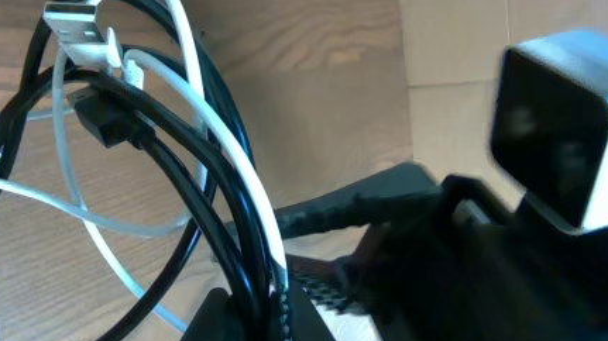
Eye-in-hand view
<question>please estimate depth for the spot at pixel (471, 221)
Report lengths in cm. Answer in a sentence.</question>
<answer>From the lens, the spot at pixel (471, 221) is about 16.9 cm away.</answer>
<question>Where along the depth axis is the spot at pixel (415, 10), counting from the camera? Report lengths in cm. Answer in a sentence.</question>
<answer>In camera coordinates, the spot at pixel (415, 10) has a depth of 80.2 cm.</answer>
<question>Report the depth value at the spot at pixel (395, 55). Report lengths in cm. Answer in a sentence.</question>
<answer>From the lens, the spot at pixel (395, 55) is about 79.5 cm away.</answer>
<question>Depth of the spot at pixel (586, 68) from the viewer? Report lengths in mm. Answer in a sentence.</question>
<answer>Relative to the camera, the spot at pixel (586, 68) sits at a depth of 117 mm.</answer>
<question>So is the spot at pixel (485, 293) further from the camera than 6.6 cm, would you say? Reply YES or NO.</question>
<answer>YES.</answer>
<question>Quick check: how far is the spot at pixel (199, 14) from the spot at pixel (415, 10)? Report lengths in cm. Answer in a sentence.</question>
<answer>The straight-line distance between the spot at pixel (199, 14) and the spot at pixel (415, 10) is 50.4 cm.</answer>
